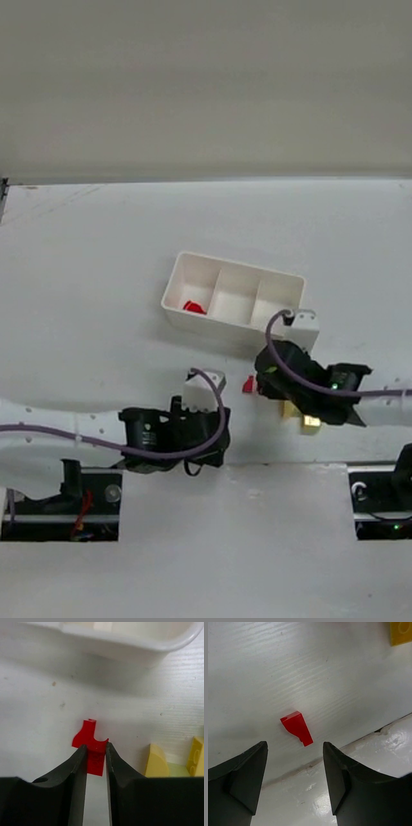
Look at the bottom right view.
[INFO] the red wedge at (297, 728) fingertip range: 0.015 metres.
